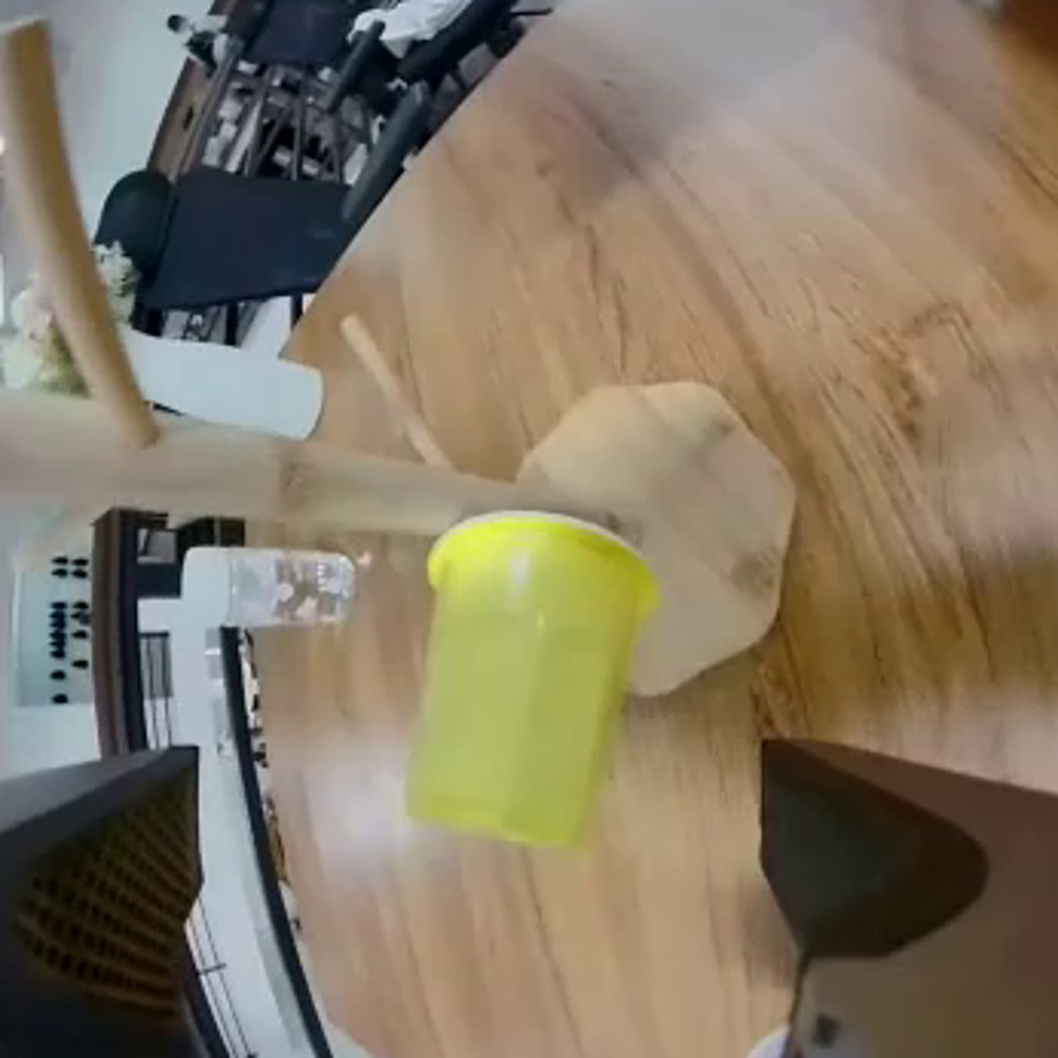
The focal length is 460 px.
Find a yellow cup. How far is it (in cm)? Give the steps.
Pixel: (539, 597)
Edge pixels: (491, 832), (554, 517)
Size in the image = √((554 − 491)² + (832 − 517)²) = 321 px
True size ≈ 7.6 cm
Depth = focal length × true size ÷ size in the image = 460 × 7.6 ÷ 321 = 10.9 cm
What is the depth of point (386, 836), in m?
0.37
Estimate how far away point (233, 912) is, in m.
3.87
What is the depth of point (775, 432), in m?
0.18
